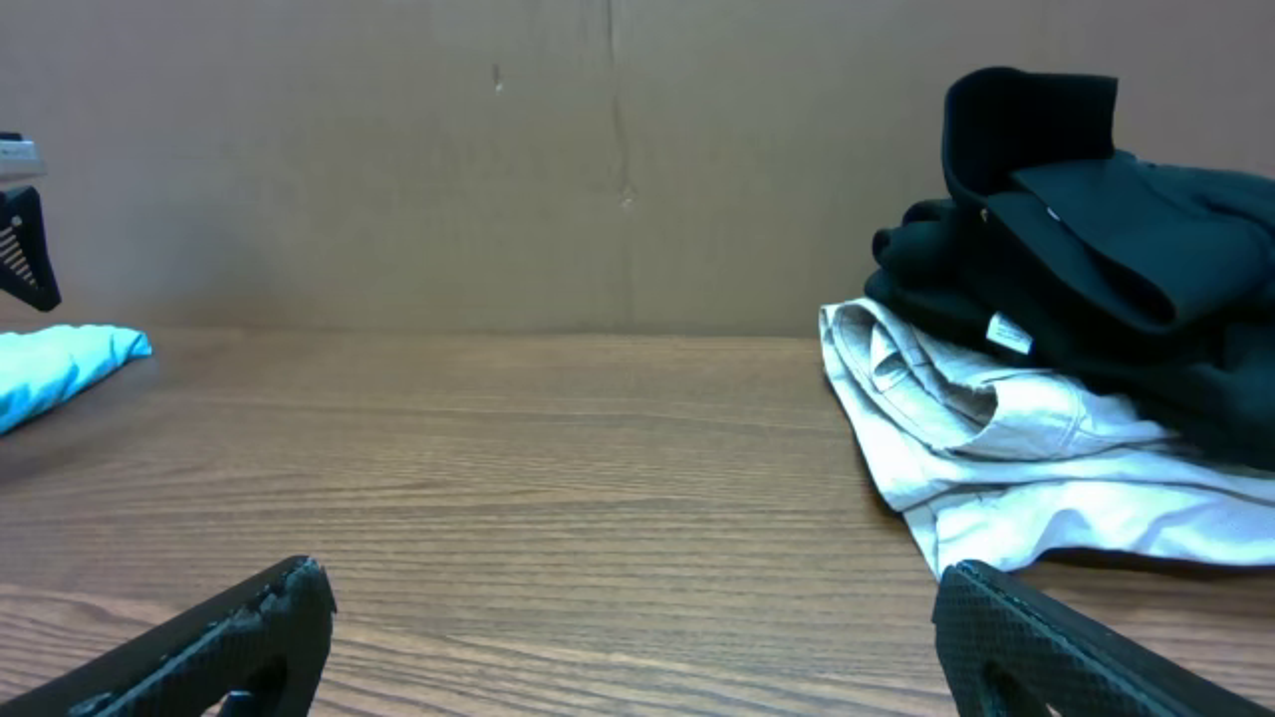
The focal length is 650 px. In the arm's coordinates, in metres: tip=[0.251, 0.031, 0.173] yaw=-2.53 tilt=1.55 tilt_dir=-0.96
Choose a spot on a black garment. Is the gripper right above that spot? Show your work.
Black garment: at (1104, 245)
Going straight down, the gripper lands: below the picture
Offset right in the picture ≈ 0.224 m
Offset up in the picture ≈ 0.229 m
Picture right, in the arm's axes = (cos(yaw), sin(yaw)) = (cos(-2.53), sin(-2.53)) = (-0.819, -0.574)
Picture up, in the arm's axes = (-sin(yaw), cos(yaw)) = (0.574, -0.819)
Move = offset right · picture right + offset up · picture up = 0.224 · (-0.819, -0.574) + 0.229 · (0.574, -0.819) = (-0.052, -0.316) m
Goal = tip + move = (0.251, 0.031) + (-0.052, -0.316) = (0.199, -0.285) m
Length of the move = √((-0.052)² + (-0.316)²) = 0.320 m
Lined up (within 0.02 m)? 0.320 ≥ 0.02, so no
